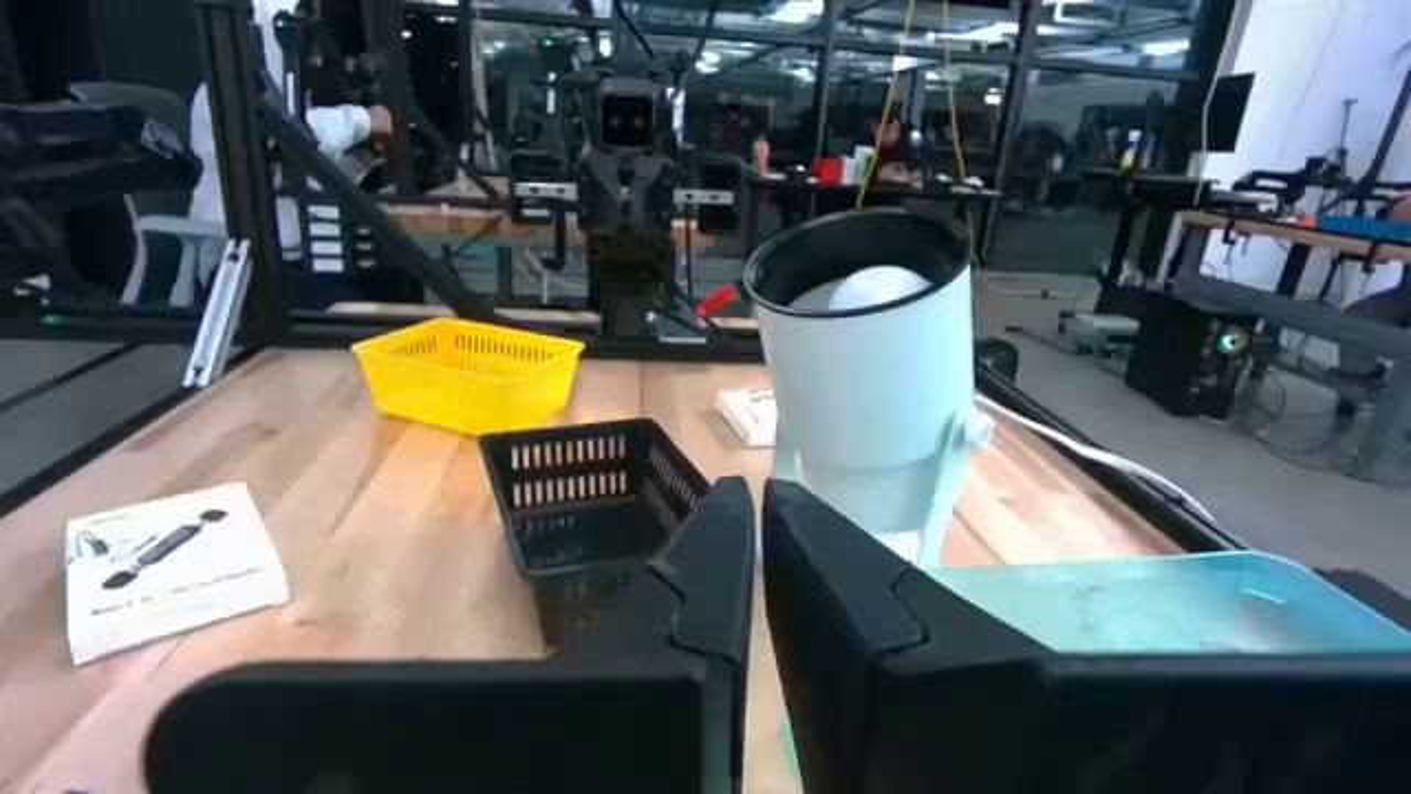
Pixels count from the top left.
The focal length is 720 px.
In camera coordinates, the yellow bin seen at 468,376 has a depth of 52 centimeters.
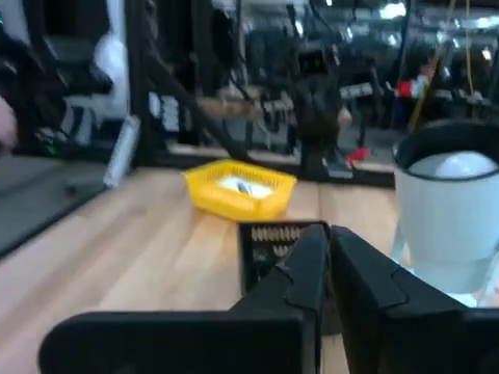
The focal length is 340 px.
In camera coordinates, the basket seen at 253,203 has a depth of 50 centimeters.
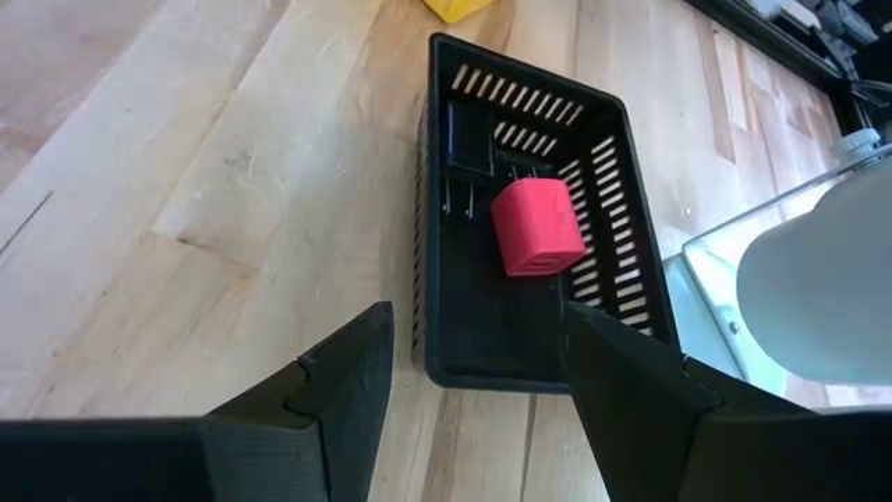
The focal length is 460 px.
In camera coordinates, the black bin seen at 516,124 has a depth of 25 centimeters.
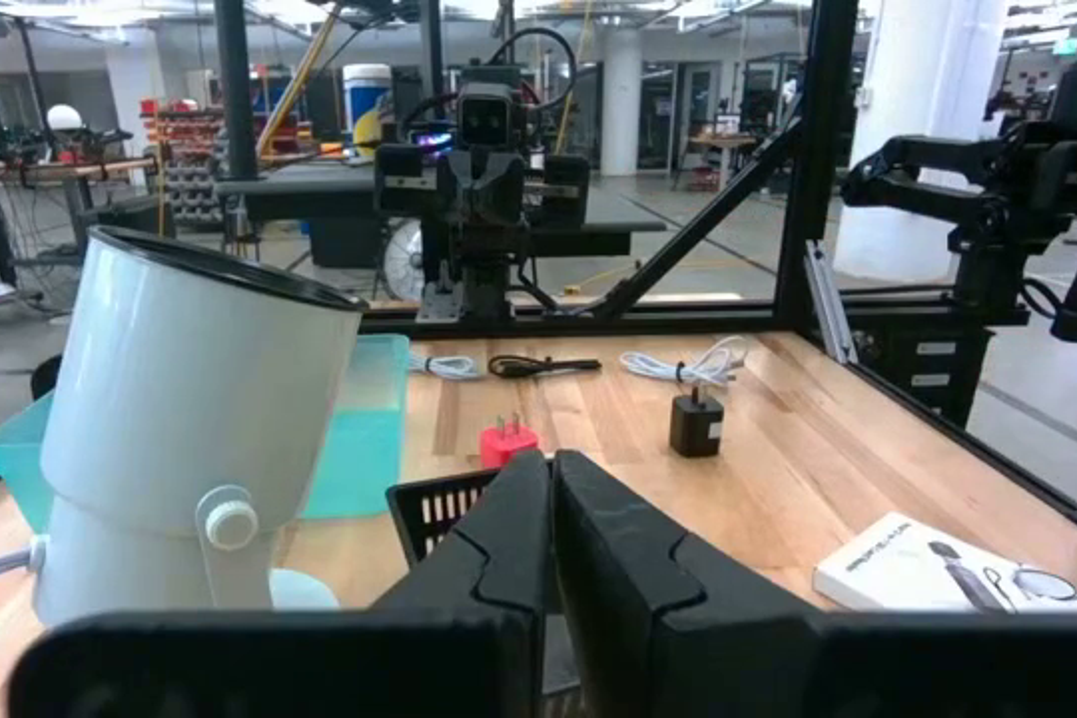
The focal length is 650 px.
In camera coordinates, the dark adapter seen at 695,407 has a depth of 49 centimeters.
